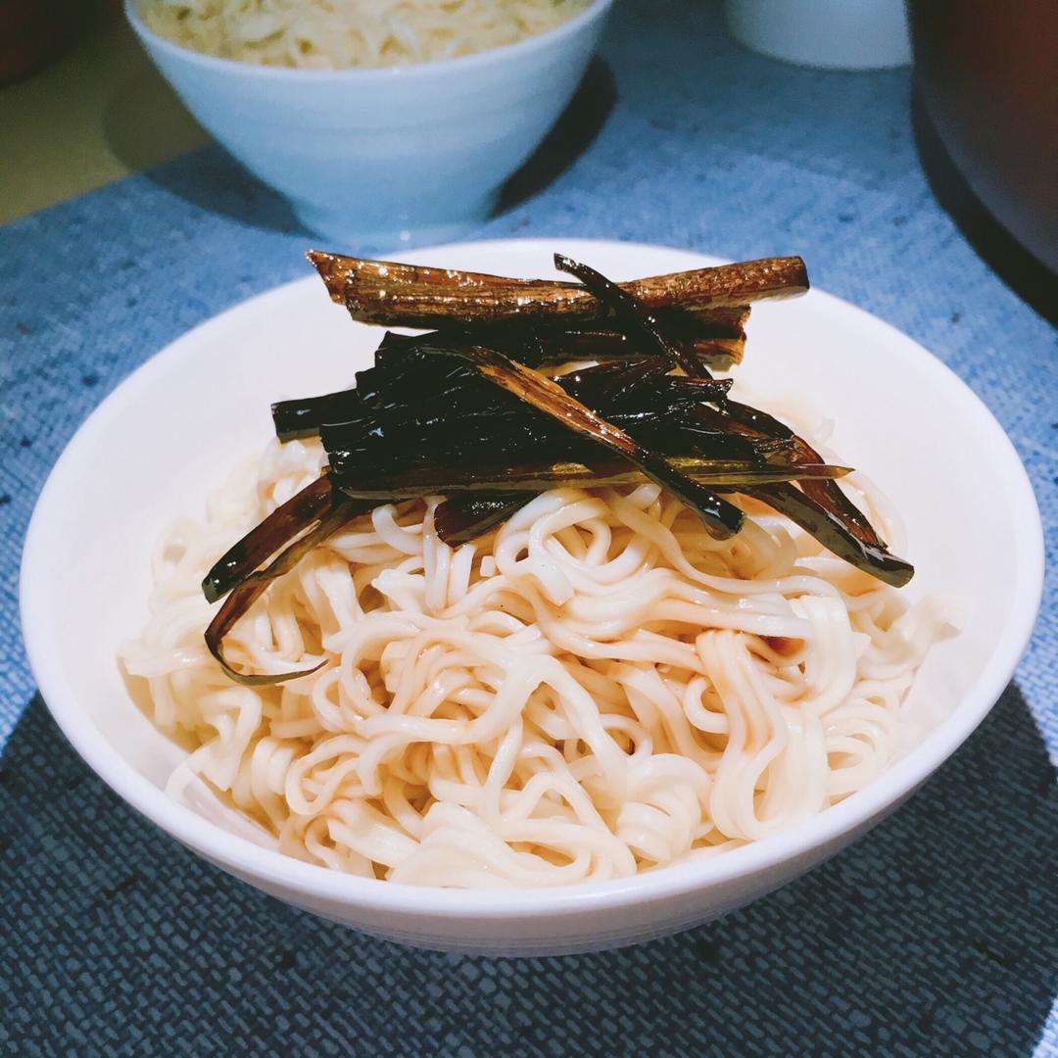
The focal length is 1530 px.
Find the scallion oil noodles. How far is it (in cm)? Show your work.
Position in the image: (530, 682)
Edge pixels: (130, 669), (911, 682)
Span in pixels = √((911 − 130)² + (682 − 669)²) = 781 px
Physical span ≈ 13.9 cm
Distance from the camera = focal length × physical span ÷ span in pixels = 1530 × 13.9 ÷ 781 = 27.2 cm
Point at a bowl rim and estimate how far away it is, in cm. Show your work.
Position in the image: (523, 897)
Edge pixels: (49, 704), (1012, 675)
Span in pixels = √((1012 − 49)² + (704 − 675)²) = 963 px
Physical span ≈ 14.7 cm
Distance from the camera = focal length × physical span ÷ span in pixels = 1530 × 14.7 ÷ 963 = 23.4 cm
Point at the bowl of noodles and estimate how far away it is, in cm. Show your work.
Position in the image: (525, 633)
Edge pixels: (28, 648), (1035, 610)
Span in pixels = √((1035 − 28)² + (648 − 610)²) = 1008 px
Physical span ≈ 18.0 cm
Distance from the camera = focal length × physical span ÷ span in pixels = 1530 × 18.0 ÷ 1008 = 27.3 cm
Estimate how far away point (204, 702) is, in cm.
28.0
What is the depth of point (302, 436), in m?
0.295
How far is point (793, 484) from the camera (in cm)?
27.5
